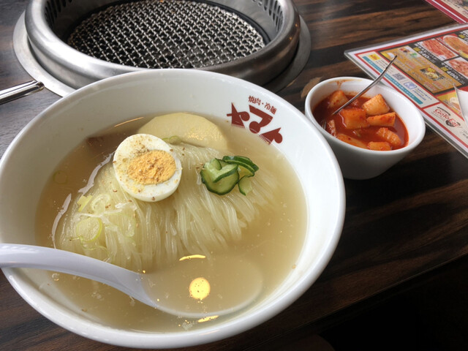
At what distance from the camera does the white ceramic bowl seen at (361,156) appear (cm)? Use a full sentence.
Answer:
The estimated depth of the white ceramic bowl seen at (361,156) from the camera is 36 cm.
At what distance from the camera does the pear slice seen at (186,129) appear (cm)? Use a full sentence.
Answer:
The estimated depth of the pear slice seen at (186,129) from the camera is 38 cm.
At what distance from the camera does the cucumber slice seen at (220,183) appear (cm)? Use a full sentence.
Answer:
The estimated depth of the cucumber slice seen at (220,183) from the camera is 35 cm.
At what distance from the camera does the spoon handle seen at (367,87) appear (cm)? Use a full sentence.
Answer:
The estimated depth of the spoon handle seen at (367,87) from the camera is 41 cm.
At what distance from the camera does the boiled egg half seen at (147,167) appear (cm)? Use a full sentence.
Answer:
The estimated depth of the boiled egg half seen at (147,167) from the camera is 34 cm.
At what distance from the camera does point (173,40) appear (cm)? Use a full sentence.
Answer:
The estimated depth of point (173,40) from the camera is 50 cm.
